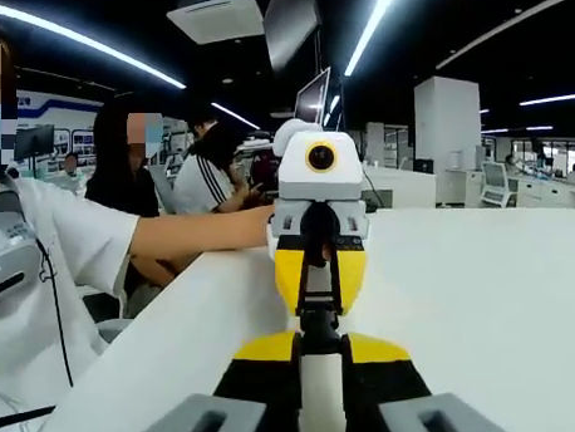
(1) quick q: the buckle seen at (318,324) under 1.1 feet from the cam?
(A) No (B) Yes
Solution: (B) Yes
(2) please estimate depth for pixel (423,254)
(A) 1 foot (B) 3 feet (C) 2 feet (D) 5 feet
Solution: (A) 1 foot
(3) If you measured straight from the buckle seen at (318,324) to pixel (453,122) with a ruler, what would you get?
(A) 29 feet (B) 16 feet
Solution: (B) 16 feet
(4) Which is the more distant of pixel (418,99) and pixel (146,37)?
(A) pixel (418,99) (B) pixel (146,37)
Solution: (A) pixel (418,99)
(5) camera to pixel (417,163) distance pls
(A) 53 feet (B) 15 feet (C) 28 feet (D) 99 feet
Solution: (B) 15 feet
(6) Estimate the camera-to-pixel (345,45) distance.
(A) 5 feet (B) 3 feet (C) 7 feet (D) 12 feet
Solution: (D) 12 feet
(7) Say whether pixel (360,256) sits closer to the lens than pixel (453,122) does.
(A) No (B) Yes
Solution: (B) Yes
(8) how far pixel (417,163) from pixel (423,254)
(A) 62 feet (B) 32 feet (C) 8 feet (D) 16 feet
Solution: (D) 16 feet
